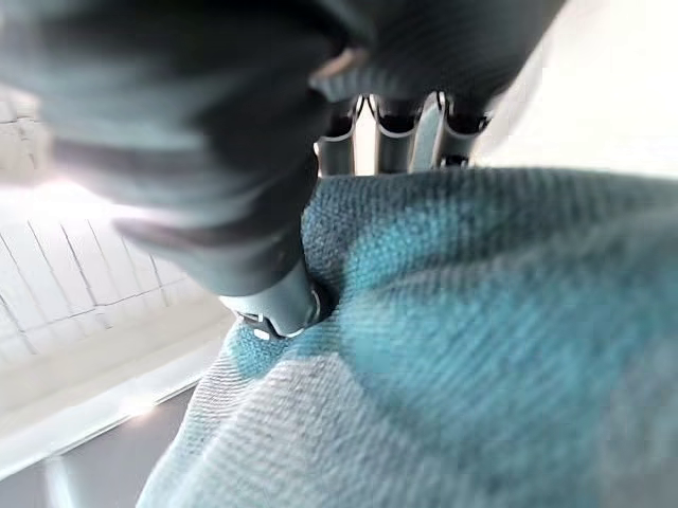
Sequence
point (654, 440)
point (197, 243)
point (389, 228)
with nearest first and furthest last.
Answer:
point (654, 440)
point (197, 243)
point (389, 228)

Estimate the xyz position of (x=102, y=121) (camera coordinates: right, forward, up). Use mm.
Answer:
(-30, 46, 20)

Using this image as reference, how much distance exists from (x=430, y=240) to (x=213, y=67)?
0.053 meters

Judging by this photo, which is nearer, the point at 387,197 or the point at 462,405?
the point at 462,405

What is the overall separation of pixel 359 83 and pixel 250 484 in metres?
0.085

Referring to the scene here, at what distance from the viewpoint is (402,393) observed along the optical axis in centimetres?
6.3

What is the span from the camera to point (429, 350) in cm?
6.4

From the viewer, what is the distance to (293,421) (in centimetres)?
7.3

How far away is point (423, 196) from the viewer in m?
0.079

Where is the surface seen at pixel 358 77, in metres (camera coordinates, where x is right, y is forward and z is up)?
(0.007, 0.064, 0.036)

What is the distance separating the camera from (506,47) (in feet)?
0.207

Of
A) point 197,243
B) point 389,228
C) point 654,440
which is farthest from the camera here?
point 389,228

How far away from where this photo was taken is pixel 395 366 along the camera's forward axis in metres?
0.067

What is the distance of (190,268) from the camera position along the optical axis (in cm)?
7.2

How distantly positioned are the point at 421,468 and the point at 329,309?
0.155ft

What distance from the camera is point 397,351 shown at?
0.224 feet

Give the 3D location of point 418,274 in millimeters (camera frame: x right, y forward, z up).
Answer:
(21, 73, -1)

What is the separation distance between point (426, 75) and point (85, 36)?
0.184ft

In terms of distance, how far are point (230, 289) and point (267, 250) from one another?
0.016 meters

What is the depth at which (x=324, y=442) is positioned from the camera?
6.6 cm

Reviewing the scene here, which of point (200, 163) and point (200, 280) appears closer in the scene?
point (200, 163)

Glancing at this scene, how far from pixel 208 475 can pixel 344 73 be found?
0.090 m

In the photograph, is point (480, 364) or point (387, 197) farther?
point (387, 197)
